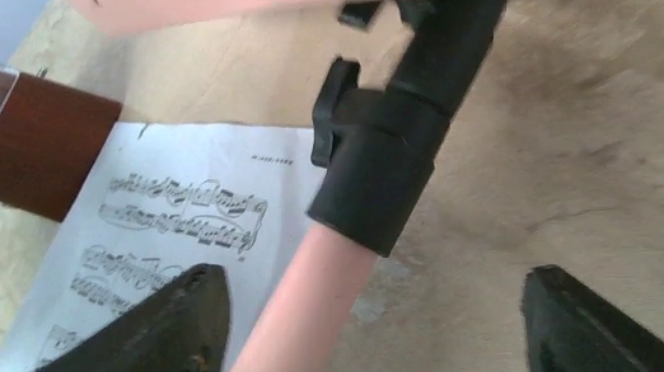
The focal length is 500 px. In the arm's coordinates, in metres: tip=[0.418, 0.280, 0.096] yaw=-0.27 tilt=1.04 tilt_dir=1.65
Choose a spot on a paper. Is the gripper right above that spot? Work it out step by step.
Paper: pixel (173, 198)
Spot straight below the gripper: (512, 331)
Gap right in the image ≈ -0.185 m
Gap up in the image ≈ 0.077 m
Image right, in the arm's axes = (cos(yaw), sin(yaw)) = (cos(-0.27), sin(-0.27)) = (0.964, -0.267)
Image up, in the arm's axes = (-sin(yaw), cos(yaw)) = (0.267, 0.964)
Move = gap right × image right + gap up × image up = -0.185 × (0.964, -0.267) + 0.077 × (0.267, 0.964) = (-0.158, 0.124) m
Target = tip + move = (0.418, 0.280) + (-0.158, 0.124) = (0.260, 0.404) m
Distance to move = √((-0.158)² + 0.124²) = 0.201 m
Lined up (within 0.02 m)? 0.201 ≥ 0.02, so no
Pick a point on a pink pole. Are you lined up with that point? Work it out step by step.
Pink pole: pixel (275, 371)
Spot straight below the gripper: (512, 331)
Gap right in the image ≈ -0.043 m
Gap up in the image ≈ -0.013 m
Image right, in the arm's axes = (cos(yaw), sin(yaw)) = (cos(-0.27), sin(-0.27)) = (0.964, -0.267)
Image up, in the arm's axes = (-sin(yaw), cos(yaw)) = (0.267, 0.964)
Move = gap right × image right + gap up × image up = -0.043 × (0.964, -0.267) + (-0.013) × (0.267, 0.964) = (-0.045, -0.001) m
Target = tip + move = (0.418, 0.280) + (-0.045, -0.001) = (0.373, 0.279) m
Distance to move = √((-0.045)² + (-0.001)²) = 0.045 m
Lined up (within 0.02 m)? 0.045 ≥ 0.02, so no
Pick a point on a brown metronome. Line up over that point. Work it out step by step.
Brown metronome: pixel (37, 132)
Spot straight below the gripper: (512, 331)
Gap right in the image ≈ -0.283 m
Gap up in the image ≈ 0.127 m
Image right, in the arm's axes = (cos(yaw), sin(yaw)) = (cos(-0.27), sin(-0.27)) = (0.964, -0.267)
Image up, in the arm's axes = (-sin(yaw), cos(yaw)) = (0.267, 0.964)
Move = gap right × image right + gap up × image up = -0.283 × (0.964, -0.267) + 0.127 × (0.267, 0.964) = (-0.239, 0.198) m
Target = tip + move = (0.418, 0.280) + (-0.239, 0.198) = (0.179, 0.478) m
Distance to move = √((-0.239)² + 0.198²) = 0.310 m
Lined up before the move (within 0.02 m)? 0.310 ≥ 0.02, so no
